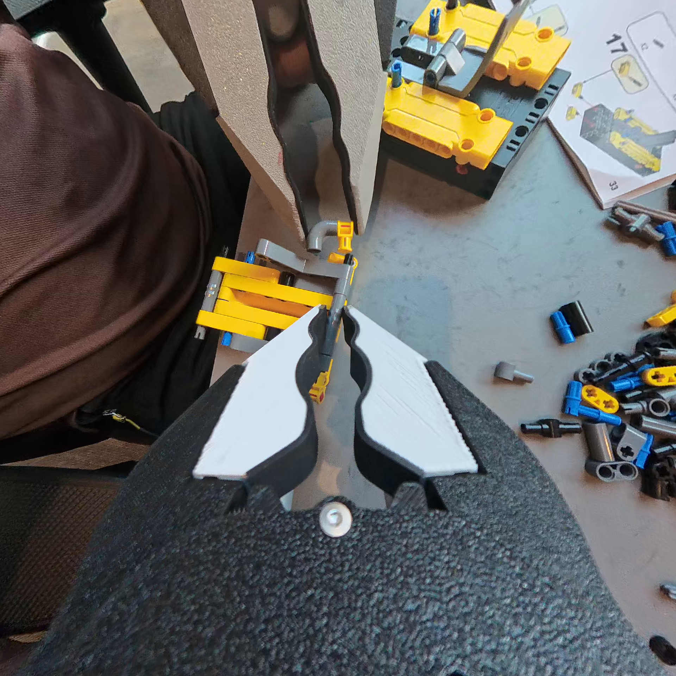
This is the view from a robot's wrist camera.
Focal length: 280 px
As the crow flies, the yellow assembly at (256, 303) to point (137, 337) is 15.5 centimetres.
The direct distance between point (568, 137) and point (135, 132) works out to 32.5 centimetres.
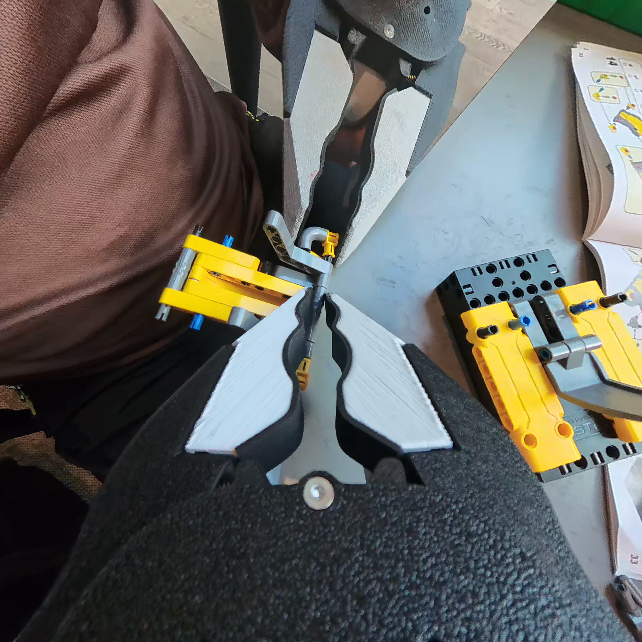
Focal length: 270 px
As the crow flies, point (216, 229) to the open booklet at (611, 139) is 28.8 centimetres.
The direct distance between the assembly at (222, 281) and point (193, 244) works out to 2.3 centimetres.
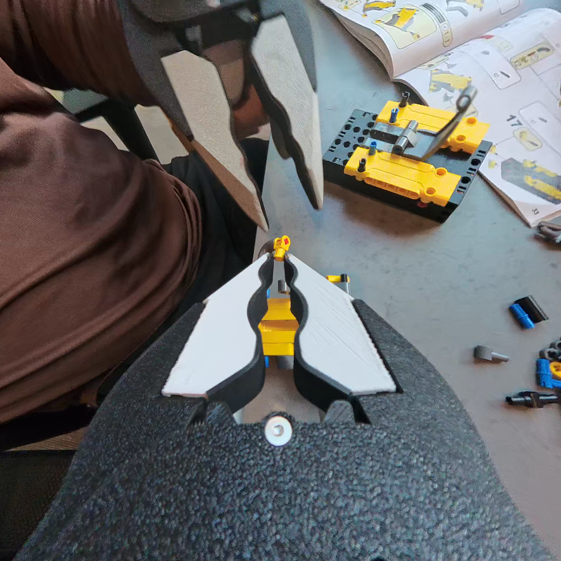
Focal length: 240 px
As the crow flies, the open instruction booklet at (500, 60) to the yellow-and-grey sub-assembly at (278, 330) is 29.1 centimetres.
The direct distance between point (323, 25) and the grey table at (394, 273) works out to 31.3 centimetres.
